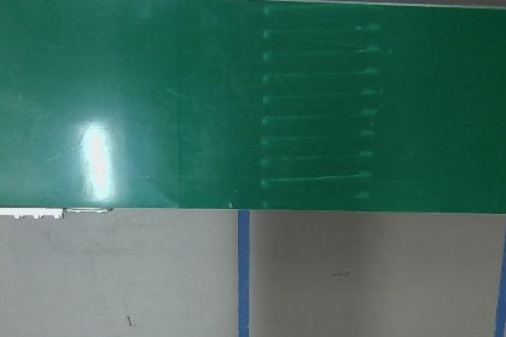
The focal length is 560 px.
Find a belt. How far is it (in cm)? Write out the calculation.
Location: (286, 102)
Endpoints: (289, 210), (292, 2)
Size in the image = sqrt((292 - 289)**2 + (210 - 2)**2) = 208 px
Real size ~ 14.8 cm
Distance from the camera = focal length * real size / size in the image = 560 * 14.8 / 208 = 39.8 cm
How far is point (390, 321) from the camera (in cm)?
52.0
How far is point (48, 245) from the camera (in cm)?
48.7
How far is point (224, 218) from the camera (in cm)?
49.0
